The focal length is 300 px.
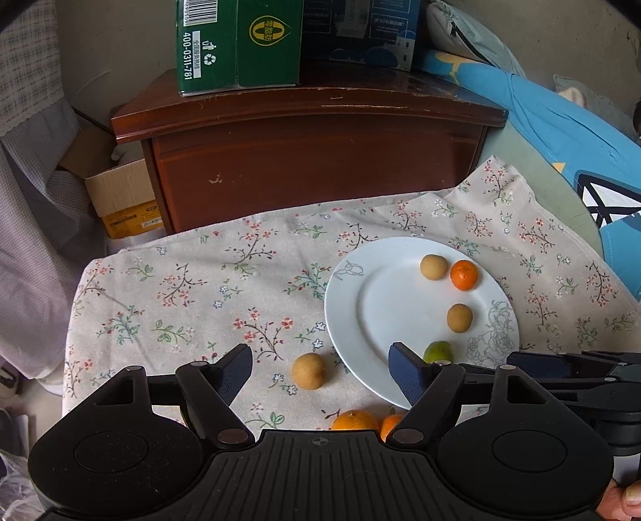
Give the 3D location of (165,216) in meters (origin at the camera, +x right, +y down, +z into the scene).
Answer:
(-0.187, -0.072, 0.318)

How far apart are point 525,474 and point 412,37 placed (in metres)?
0.580

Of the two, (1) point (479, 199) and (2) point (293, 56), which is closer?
(2) point (293, 56)

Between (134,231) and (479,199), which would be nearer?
(479,199)

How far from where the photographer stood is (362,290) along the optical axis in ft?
0.962

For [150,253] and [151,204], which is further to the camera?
[151,204]

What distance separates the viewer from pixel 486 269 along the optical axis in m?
0.334

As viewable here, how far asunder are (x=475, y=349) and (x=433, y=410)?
22.5 cm

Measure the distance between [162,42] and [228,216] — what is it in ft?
1.632

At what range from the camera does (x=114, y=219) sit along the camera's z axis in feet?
1.347

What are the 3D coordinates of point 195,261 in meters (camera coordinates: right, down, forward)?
(-0.139, -0.017, 0.310)

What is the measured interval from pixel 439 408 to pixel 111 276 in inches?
13.59

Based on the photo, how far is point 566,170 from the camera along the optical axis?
26.1 centimetres

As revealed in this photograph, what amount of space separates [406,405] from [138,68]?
0.763 metres

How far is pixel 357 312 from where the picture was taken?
27.5 centimetres

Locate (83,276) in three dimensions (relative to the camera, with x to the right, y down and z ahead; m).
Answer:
(-0.290, 0.000, 0.279)

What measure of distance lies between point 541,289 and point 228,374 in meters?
0.394

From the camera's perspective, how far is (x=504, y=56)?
1.102ft

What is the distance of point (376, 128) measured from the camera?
313 mm

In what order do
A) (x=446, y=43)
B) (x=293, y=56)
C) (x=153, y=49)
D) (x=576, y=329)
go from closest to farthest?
(x=293, y=56) < (x=576, y=329) < (x=446, y=43) < (x=153, y=49)

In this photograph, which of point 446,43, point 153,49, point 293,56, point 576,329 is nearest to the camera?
point 293,56

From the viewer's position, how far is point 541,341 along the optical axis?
26.1cm

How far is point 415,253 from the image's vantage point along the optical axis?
1.079 ft
